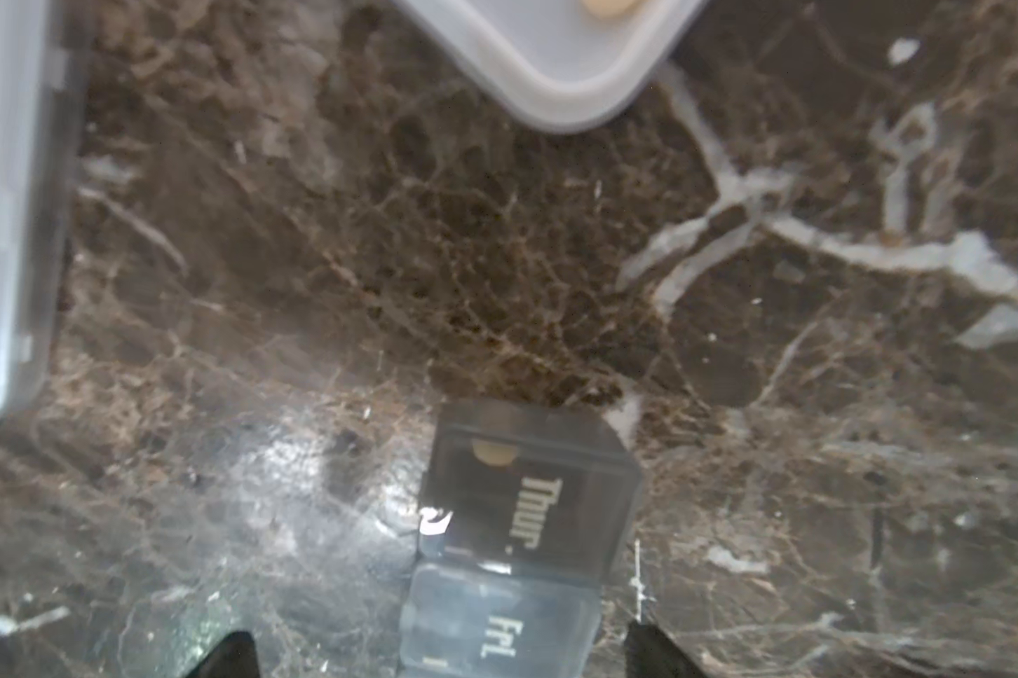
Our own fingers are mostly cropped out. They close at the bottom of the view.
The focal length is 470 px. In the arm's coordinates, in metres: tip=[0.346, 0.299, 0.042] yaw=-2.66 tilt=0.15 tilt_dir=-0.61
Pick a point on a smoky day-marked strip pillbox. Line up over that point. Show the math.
Smoky day-marked strip pillbox: pixel (507, 587)
Going straight down, the gripper lands at: (447, 632)
Offset right in the picture ≈ 0.012 m
Offset up in the picture ≈ 0.012 m
Picture right, in the arm's axes = (cos(yaw), sin(yaw)) = (cos(-2.66), sin(-2.66)) = (-0.886, -0.463)
Picture up, in the arm's axes = (-sin(yaw), cos(yaw)) = (0.463, -0.886)
Move = offset right × picture right + offset up × picture up = 0.012 × (-0.886, -0.463) + 0.012 × (0.463, -0.886) = (-0.005, -0.016) m
Goal = tip + move = (0.346, 0.299) + (-0.005, -0.016) = (0.341, 0.283) m
Distance to move = √((-0.005)² + (-0.016)²) = 0.017 m
Lined up already (within 0.02 m)? 0.017 < 0.02, so yes
